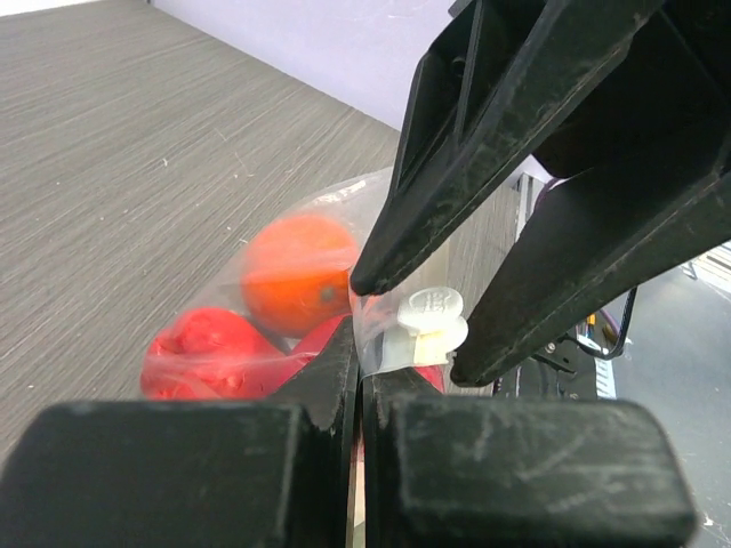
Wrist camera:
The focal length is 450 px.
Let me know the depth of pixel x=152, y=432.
Maybe 1.3 inches.
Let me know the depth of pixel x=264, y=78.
Maybe 26.7 inches.
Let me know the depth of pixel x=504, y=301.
Maybe 4.4 inches.
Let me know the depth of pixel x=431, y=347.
Maybe 3.9 inches.
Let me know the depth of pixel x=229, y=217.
Maybe 17.5 inches.
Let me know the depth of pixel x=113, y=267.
Maybe 14.1 inches.
